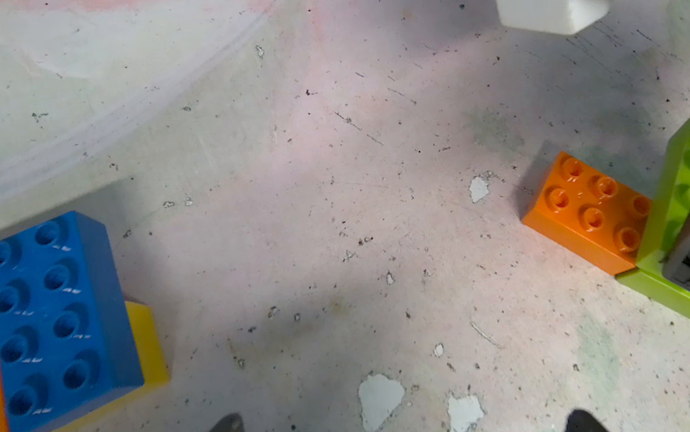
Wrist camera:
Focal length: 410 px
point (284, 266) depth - 193 millimeters
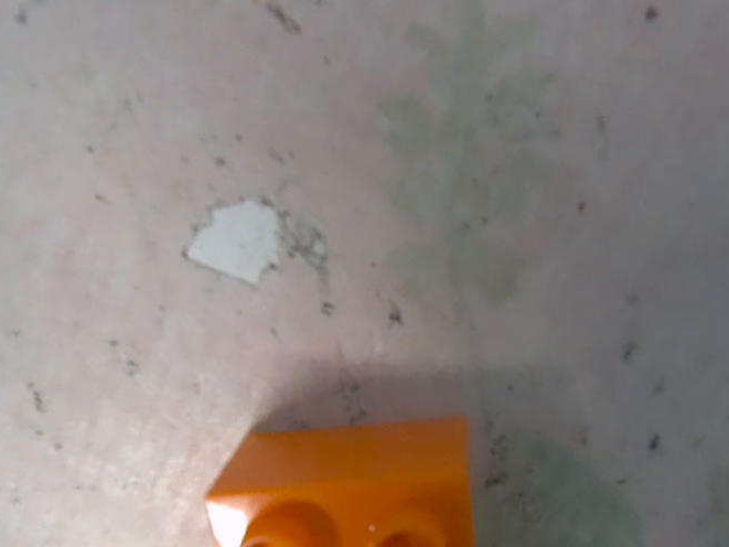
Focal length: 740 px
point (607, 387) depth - 101 millimeters
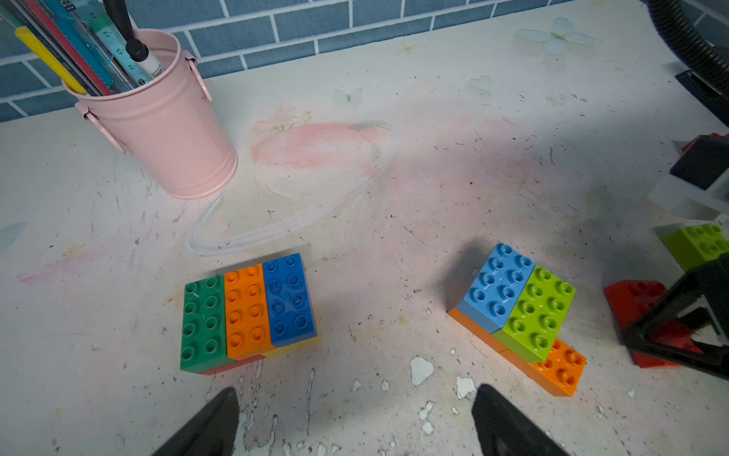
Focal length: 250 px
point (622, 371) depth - 206 millimeters
